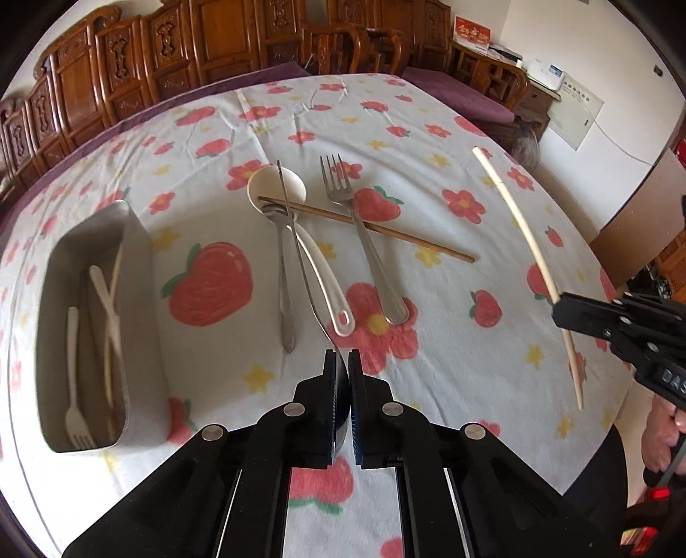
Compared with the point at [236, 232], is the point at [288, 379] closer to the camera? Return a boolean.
True
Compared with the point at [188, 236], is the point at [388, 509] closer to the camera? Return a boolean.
True
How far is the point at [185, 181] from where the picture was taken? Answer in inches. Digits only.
10.0
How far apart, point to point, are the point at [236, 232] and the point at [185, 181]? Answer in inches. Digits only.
4.9
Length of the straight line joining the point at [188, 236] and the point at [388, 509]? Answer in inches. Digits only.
11.0
